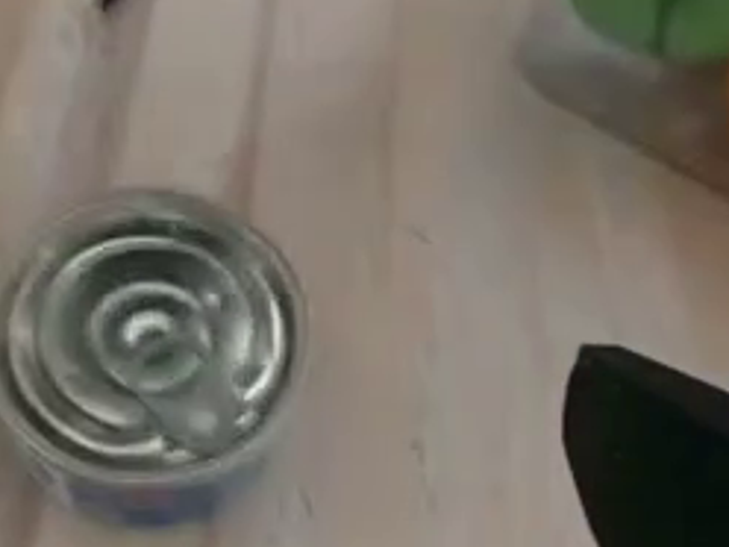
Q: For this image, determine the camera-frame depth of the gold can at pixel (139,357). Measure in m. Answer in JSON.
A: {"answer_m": 0.231}
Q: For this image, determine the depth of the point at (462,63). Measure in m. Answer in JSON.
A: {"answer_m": 0.369}
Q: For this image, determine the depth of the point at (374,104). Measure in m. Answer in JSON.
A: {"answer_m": 0.349}
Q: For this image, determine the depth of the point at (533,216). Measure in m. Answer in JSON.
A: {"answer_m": 0.333}
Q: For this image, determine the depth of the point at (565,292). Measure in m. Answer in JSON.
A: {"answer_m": 0.319}
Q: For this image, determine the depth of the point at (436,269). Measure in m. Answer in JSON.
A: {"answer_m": 0.315}
